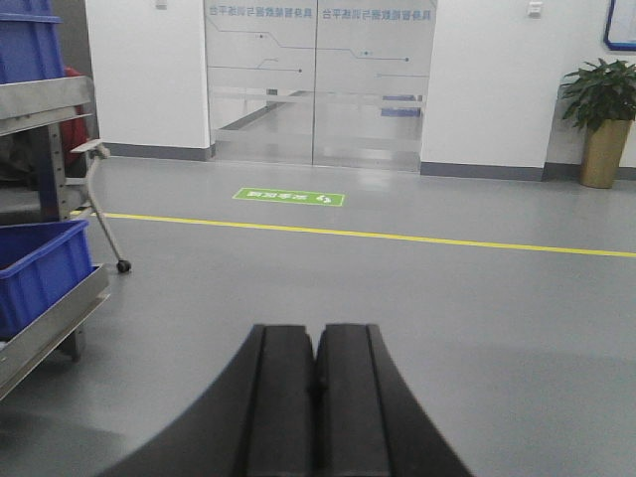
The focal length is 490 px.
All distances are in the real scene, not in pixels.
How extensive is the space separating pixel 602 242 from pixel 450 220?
31.73 inches

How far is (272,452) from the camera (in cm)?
8.5

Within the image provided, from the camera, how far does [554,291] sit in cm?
216.6

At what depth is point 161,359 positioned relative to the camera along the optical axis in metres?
1.647

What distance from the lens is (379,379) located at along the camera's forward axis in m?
0.102

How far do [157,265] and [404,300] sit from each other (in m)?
1.139

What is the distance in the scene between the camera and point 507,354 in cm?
172.0

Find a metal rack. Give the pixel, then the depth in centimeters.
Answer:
[44, 99], 122.2 centimeters

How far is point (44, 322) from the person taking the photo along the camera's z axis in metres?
1.247

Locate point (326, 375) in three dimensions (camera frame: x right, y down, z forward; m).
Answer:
(0.005, 0.032, 0.102)

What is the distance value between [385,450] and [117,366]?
5.598 feet

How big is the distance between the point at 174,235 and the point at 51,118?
57.30 inches

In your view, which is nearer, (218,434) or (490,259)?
(218,434)

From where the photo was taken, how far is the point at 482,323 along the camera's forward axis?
6.247ft

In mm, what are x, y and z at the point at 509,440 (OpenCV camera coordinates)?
(557, 603, 1350)

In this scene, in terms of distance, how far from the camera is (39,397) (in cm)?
146.9

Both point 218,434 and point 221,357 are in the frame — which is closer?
point 218,434

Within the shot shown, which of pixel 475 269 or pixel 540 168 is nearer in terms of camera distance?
pixel 475 269
